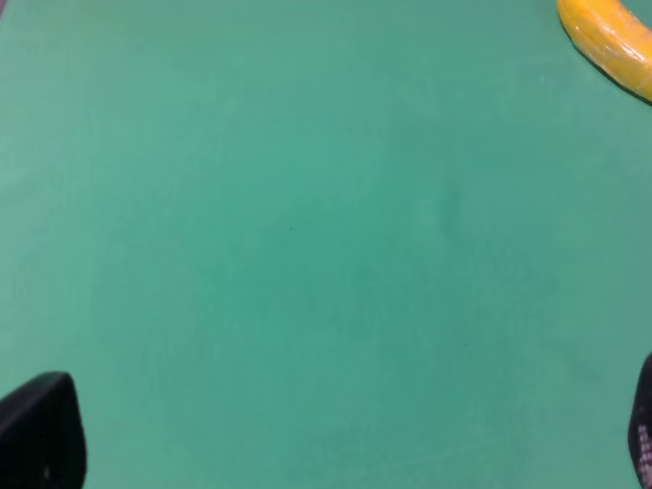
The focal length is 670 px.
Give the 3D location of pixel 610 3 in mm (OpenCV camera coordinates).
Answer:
(193, -164, 458)

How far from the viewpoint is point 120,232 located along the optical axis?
39.4 cm

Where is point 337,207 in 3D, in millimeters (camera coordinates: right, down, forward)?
(7, -22, 405)

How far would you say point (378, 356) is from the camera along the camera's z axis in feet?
1.169

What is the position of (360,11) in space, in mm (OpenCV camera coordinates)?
(25, -172, 493)

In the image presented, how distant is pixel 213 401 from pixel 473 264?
0.164m

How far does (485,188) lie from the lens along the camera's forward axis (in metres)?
0.412

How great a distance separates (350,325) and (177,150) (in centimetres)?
16.2

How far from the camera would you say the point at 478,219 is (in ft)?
1.314

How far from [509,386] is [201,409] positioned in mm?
159

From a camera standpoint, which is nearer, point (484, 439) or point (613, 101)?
point (484, 439)

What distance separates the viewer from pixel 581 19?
46.3 cm

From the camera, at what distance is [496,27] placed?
19.07 inches

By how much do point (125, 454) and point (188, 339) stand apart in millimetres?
65

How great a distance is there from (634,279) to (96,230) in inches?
12.26

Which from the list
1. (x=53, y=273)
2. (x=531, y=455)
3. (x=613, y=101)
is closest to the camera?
(x=531, y=455)

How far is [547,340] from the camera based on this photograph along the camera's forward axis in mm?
361

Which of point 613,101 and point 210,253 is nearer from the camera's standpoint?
point 210,253

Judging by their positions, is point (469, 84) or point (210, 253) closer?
point (210, 253)

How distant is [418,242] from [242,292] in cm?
10.7

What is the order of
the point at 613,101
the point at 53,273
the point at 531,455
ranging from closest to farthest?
the point at 531,455 → the point at 53,273 → the point at 613,101

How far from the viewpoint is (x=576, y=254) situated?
0.389 metres

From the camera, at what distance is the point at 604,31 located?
1.476ft
